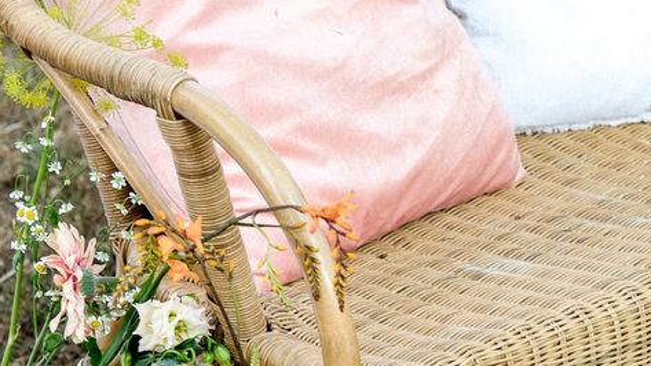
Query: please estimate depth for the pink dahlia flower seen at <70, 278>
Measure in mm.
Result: 1746 mm from the camera.
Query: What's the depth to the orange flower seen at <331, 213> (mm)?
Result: Roughly 1547 mm from the viewpoint.
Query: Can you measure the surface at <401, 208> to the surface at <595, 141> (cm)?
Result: Best guess: 29.4 cm.
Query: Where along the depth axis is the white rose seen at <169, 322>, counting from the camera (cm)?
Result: 172.8 cm from the camera.
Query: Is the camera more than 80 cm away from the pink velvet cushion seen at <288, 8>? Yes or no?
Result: yes
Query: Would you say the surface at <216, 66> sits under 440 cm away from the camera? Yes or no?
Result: yes
